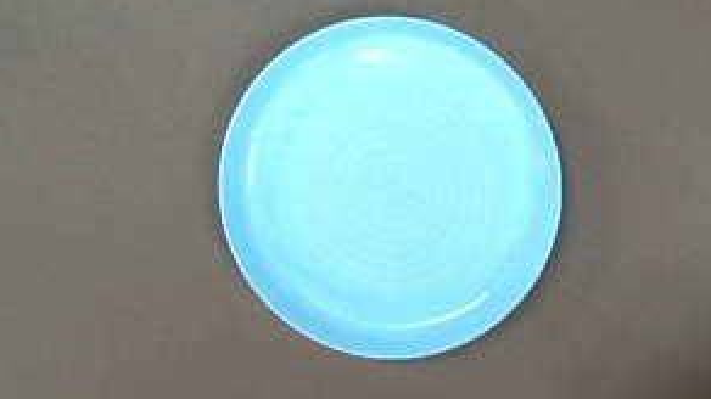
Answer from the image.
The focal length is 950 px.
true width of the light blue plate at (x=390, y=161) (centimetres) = 18.6
